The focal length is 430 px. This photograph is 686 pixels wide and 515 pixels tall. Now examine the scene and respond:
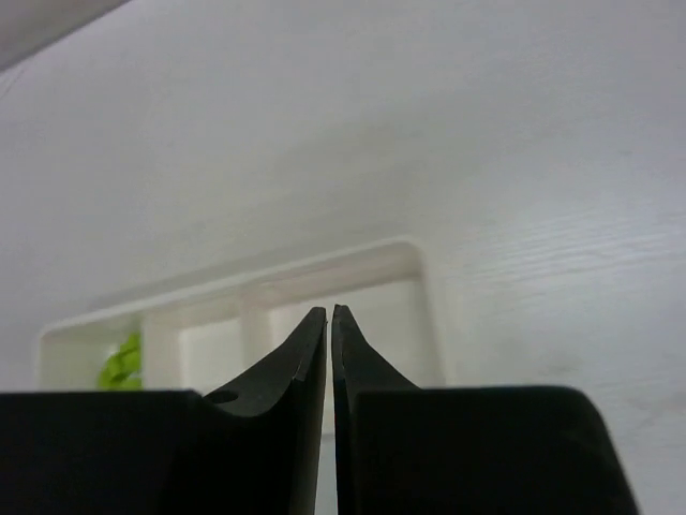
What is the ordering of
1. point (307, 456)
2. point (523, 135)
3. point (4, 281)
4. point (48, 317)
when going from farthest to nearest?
point (4, 281) → point (48, 317) → point (523, 135) → point (307, 456)

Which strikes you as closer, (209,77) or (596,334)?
(596,334)

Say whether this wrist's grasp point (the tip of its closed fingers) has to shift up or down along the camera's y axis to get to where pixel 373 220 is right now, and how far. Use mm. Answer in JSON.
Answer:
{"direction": "up", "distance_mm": 48}

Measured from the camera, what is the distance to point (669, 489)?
0.22 metres

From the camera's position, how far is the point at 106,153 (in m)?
0.43

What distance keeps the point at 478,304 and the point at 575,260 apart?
0.06 meters

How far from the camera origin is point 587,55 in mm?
272

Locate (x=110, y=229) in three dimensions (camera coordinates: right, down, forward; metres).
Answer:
(-0.228, -0.031, 0.409)

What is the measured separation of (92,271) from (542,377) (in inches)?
15.69

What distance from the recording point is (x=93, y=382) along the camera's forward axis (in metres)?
0.34

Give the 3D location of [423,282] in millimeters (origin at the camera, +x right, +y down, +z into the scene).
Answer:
(52, 15, 282)

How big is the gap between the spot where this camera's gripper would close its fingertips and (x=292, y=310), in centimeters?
16.8

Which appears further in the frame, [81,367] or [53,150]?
[53,150]

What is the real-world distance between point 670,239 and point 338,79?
0.26 metres

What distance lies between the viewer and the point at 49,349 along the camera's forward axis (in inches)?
12.59

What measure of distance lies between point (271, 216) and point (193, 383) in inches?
5.76

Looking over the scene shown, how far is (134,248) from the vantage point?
0.39 meters

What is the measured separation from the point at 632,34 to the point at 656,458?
0.25 metres

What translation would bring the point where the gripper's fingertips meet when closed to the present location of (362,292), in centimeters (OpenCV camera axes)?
(1.8, 0.3, 14.7)

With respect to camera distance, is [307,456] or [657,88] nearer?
[307,456]

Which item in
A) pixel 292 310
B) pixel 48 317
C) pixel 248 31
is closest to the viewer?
pixel 292 310

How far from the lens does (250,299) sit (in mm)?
306

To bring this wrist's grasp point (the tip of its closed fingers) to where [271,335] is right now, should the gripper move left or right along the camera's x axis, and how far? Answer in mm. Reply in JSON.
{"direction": "left", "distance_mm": 49}

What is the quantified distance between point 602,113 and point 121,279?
405 mm

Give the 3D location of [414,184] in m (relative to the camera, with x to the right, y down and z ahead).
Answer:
(0.049, -0.054, 0.300)

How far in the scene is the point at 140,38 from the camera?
0.45m

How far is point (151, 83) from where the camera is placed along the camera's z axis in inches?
16.78
